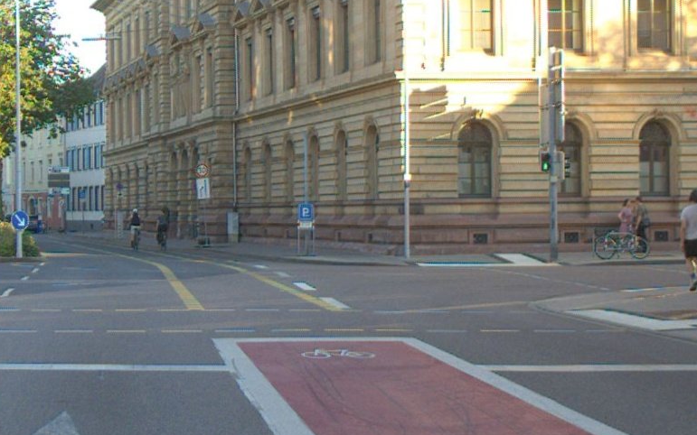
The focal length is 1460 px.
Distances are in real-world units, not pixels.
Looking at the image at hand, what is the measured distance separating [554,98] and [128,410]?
36.7 meters

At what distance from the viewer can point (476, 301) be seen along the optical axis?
84.0 ft

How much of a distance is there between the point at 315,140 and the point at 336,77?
4124mm

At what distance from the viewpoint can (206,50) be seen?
2839 inches

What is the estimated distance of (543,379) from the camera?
45.3ft

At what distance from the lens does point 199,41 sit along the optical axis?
72.2 metres

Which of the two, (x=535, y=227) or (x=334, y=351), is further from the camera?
(x=535, y=227)

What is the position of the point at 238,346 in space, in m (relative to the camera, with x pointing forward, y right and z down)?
(16.51, -1.25, 1.40)

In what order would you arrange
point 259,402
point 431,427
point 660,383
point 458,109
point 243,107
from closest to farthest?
point 431,427
point 259,402
point 660,383
point 458,109
point 243,107

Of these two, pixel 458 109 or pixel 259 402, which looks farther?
pixel 458 109

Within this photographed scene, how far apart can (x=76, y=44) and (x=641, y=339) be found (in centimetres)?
4478

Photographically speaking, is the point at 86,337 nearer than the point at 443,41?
Yes

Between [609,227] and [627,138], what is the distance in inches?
193

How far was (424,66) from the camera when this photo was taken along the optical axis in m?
48.9

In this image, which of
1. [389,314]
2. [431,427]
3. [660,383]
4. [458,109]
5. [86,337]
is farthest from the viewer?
[458,109]

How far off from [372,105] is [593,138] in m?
7.49

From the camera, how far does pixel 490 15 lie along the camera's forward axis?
5016 cm

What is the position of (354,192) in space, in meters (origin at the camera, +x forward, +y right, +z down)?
(53.38, 0.21, -0.85)

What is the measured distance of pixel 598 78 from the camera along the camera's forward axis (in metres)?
50.1

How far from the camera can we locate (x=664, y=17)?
51492 mm

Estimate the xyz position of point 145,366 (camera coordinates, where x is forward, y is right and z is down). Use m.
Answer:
(14.32, -2.00, 1.41)

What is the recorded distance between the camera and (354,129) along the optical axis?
53.3 metres

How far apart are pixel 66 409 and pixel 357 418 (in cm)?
222
